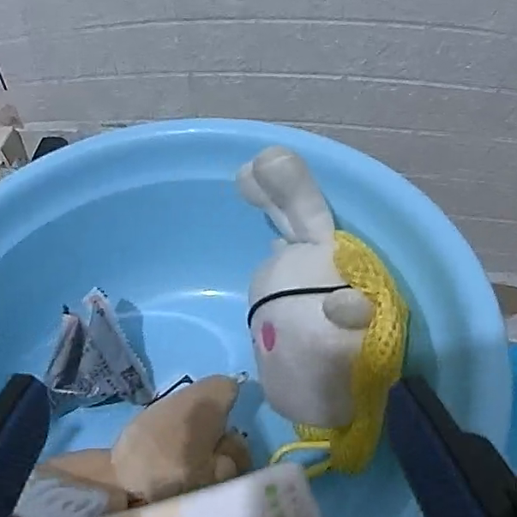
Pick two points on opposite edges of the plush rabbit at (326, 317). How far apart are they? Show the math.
Physical span ≈ 11.1 cm
Edge pixels: (317, 185), (338, 468)
Span in pixels = √((338 - 317)² + (468 - 185)²) = 284 px
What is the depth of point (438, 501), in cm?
8.0
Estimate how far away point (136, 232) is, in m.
0.278
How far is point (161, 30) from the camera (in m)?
0.612
